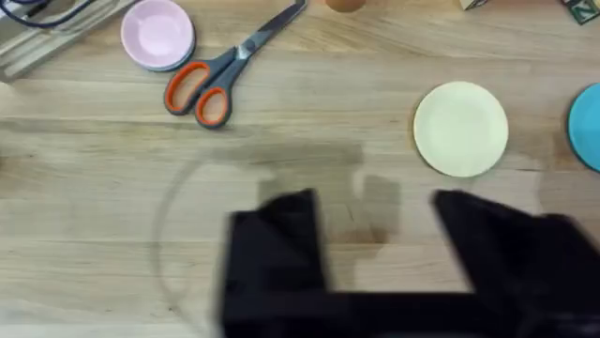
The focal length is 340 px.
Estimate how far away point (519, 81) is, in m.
0.423
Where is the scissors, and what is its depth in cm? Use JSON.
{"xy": [223, 69], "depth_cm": 39.6}
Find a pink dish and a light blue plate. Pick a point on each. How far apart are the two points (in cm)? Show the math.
Pink dish: pixel (157, 27), depth ≈ 39.5 cm
Light blue plate: pixel (584, 116), depth ≈ 41.9 cm
Gap across the image ≈ 52.5 cm
Depth gap = 41.9 − 39.5 = 2.4 cm
Distance = √(gap across the image² + depth gap²) = √(52.5² + 2.4²) = 52.6 cm
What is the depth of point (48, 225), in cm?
38.7
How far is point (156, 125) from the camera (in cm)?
39.9
